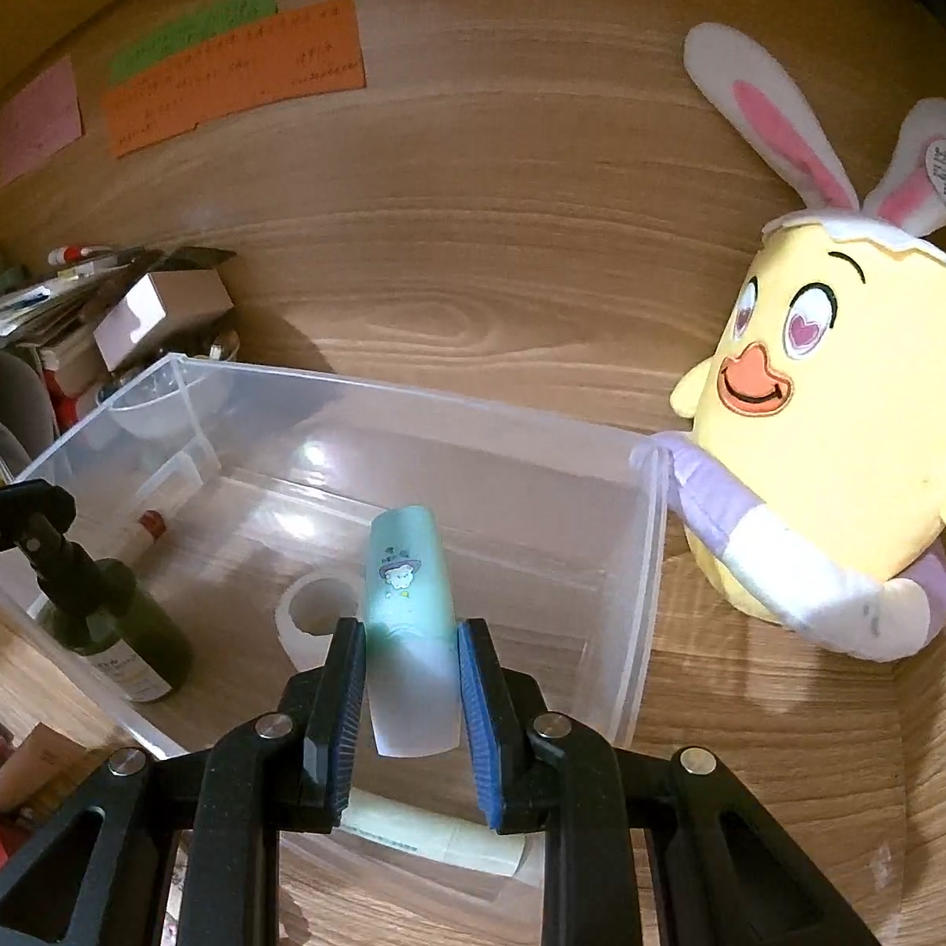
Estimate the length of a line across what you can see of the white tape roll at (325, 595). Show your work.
Real span ≈ 3.9 cm
Opposite edges: (286, 652), (345, 569)
Span in pixels = sqrt((345 - 286)^2 + (652 - 569)^2) = 102 px
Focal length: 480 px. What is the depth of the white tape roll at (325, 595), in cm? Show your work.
Distance from the camera = focal length * real span / span in pixels = 480 * 3.9 / 102 = 18.4 cm
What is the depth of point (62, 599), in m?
0.128
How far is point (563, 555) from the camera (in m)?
0.211
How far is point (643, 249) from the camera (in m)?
0.203
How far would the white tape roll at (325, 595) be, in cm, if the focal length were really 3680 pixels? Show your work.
Distance from the camera = focal length * real span / span in pixels = 3680 * 3.9 / 102 = 140.7 cm
